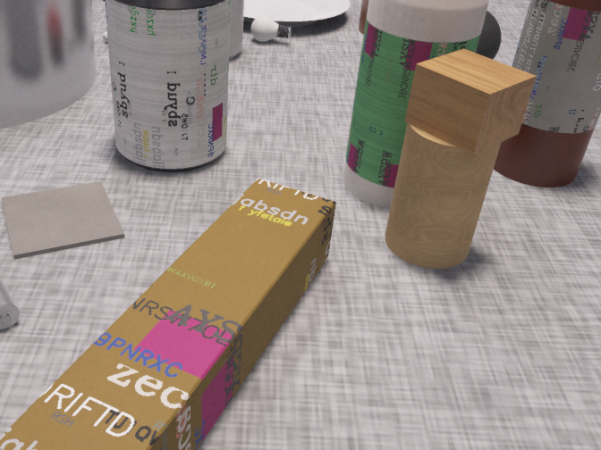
How far does the camera sit from the surface at (412, 95)? Tell me briefly. In this image, the depth of the surface at (412, 95) is roughly 33.2 centimetres.
How far does the camera sit from the cylinder at pixel (436, 200)? Tell me briefly. In this image, the depth of the cylinder at pixel (436, 200) is roughly 34.2 centimetres.
How far does the camera sit from the bulb at pixel (268, 29)? Tell me briefly. In this image, the depth of the bulb at pixel (268, 29) is roughly 61.6 centimetres.
How far does the camera sit from the surface at (519, 101)? Tell me briefly. In this image, the depth of the surface at (519, 101) is roughly 32.4 centimetres.
